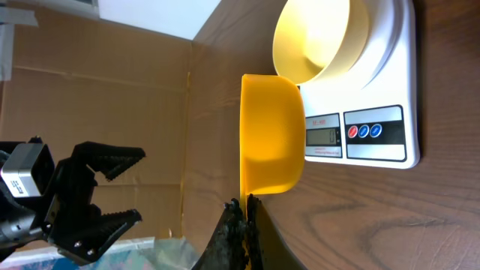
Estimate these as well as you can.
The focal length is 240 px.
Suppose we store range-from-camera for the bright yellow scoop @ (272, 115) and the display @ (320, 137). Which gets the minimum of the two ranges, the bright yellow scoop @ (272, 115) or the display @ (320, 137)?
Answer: the bright yellow scoop
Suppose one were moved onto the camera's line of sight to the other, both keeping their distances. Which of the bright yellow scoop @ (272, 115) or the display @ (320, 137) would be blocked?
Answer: the display
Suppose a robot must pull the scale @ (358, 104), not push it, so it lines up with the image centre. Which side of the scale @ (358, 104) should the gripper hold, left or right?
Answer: left
